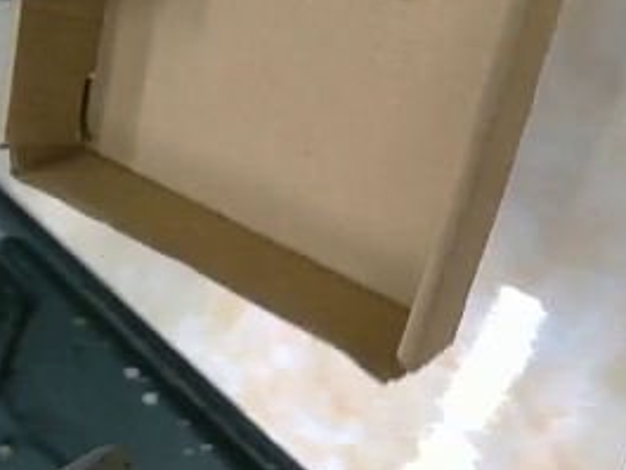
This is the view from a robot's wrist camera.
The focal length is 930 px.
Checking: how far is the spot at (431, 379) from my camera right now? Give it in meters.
Approximately 0.293 meters.

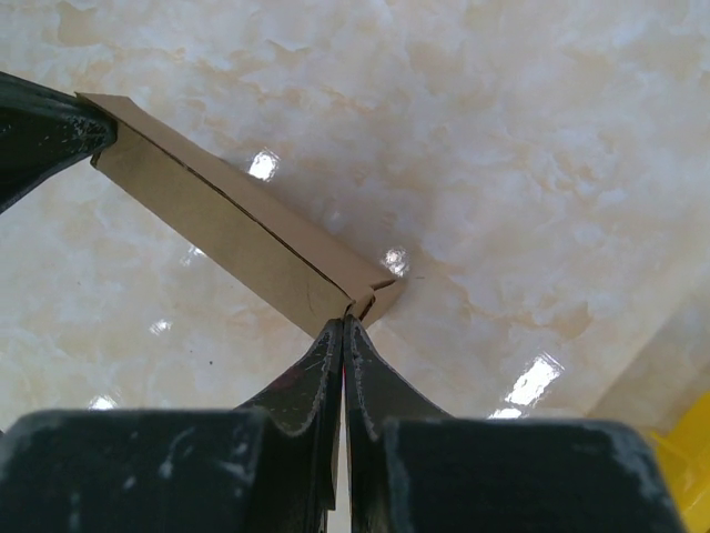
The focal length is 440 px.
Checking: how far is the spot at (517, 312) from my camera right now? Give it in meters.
Approximately 0.223 meters.

